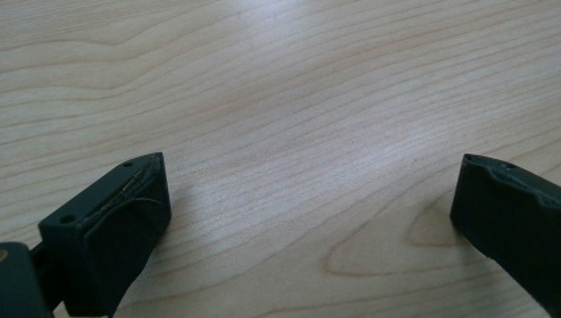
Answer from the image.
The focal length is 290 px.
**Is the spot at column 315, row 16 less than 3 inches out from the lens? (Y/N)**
N

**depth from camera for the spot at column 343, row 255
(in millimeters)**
About 91 millimeters.

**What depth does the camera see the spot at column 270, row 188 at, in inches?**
The spot at column 270, row 188 sits about 3.9 inches away.

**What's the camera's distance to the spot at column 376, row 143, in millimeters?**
It's about 106 millimeters away.

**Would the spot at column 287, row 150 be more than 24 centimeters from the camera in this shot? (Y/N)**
N

